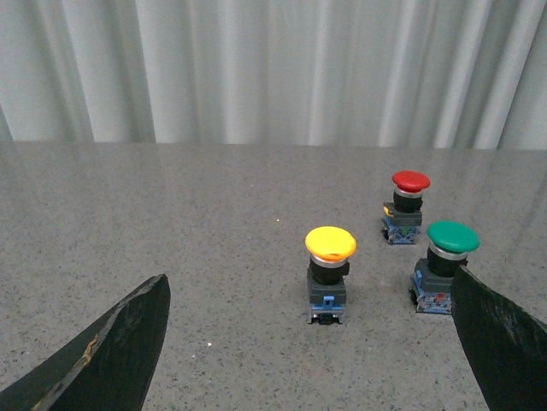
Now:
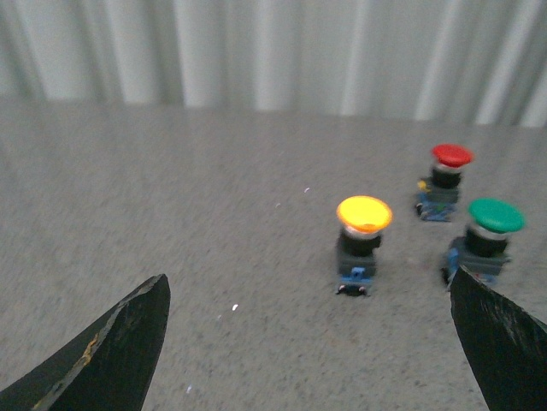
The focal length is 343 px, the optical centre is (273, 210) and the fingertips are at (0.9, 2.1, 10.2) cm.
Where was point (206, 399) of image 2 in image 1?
out of view
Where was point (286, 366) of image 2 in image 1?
[263, 403]
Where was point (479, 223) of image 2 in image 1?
[437, 246]
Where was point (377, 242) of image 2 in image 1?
[345, 270]
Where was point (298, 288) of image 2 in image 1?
[272, 320]
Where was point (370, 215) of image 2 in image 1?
[335, 244]
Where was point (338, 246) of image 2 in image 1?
[309, 276]
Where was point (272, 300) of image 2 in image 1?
[246, 334]
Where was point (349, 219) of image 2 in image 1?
[316, 250]
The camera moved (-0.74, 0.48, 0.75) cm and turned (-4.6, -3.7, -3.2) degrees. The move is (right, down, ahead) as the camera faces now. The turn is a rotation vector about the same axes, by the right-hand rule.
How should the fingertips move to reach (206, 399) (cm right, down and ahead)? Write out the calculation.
In image 1: out of view, so can't triangulate
Depth ≈ 20.7 cm
Right of the camera = (x - centre x) × depth / focal length = (206 - 273) × 20.7 / 343 = -4.0 cm
Down from the camera = (y - centre y) × depth / focal length = (399 - 210) × 20.7 / 343 = 11.4 cm
Offset = (right, down, depth) - fingertips = (-4.0, 11.4, 20.7) - (0.9, 2.1, 10.2) = (-4.9, 9.3, 10.5) cm
If I closed now, would that point be between the fingertips? no
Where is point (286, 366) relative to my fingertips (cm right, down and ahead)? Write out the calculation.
In image 1: (263, 403)
Lens distortion: small, but the shift is too small to rely on once the turn is undone
Depth ≈ 22.5 cm
Right of the camera = (x - centre x) × depth / focal length = (286 - 273) × 22.5 / 343 = 0.9 cm
Down from the camera = (y - centre y) × depth / focal length = (366 - 210) × 22.5 / 343 = 10.2 cm
Offset = (right, down, depth) - fingertips = (0.9, 10.2, 22.5) - (0.9, 2.1, 10.2) = (0.0, 8.1, 12.3) cm
If I closed now, would that point be between the fingertips? no
